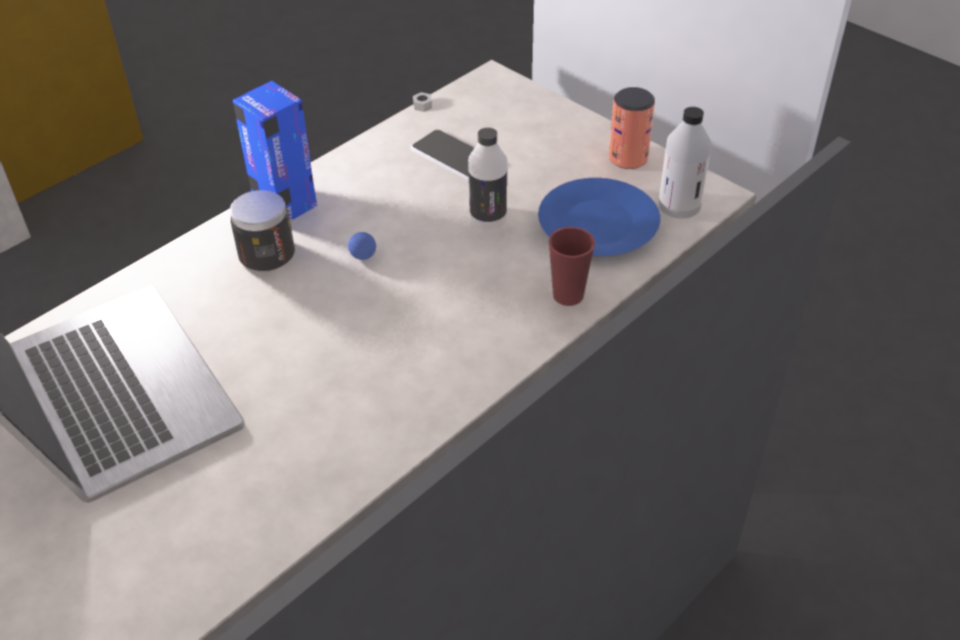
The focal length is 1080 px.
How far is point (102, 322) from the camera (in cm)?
154.4
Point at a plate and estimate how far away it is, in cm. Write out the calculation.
Position in the image: (602, 213)
Edge pixels: (548, 193), (653, 236)
Size in the image = √((653 - 548)² + (236 - 193)²) = 113 px
Real size ≈ 18.5 cm
Depth = focal length · real size / size in the image = 1080 · 18.5 / 113 = 176.8 cm
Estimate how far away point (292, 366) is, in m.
1.497
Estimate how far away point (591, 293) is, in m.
1.593
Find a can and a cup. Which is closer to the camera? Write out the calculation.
Can: pixel (631, 127), depth ≈ 174.0 cm
Cup: pixel (570, 263), depth ≈ 150.5 cm
Comparison: 150.5 < 174.0
Closer to the camera: cup
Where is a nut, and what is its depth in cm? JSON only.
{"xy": [422, 102], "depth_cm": 191.9}
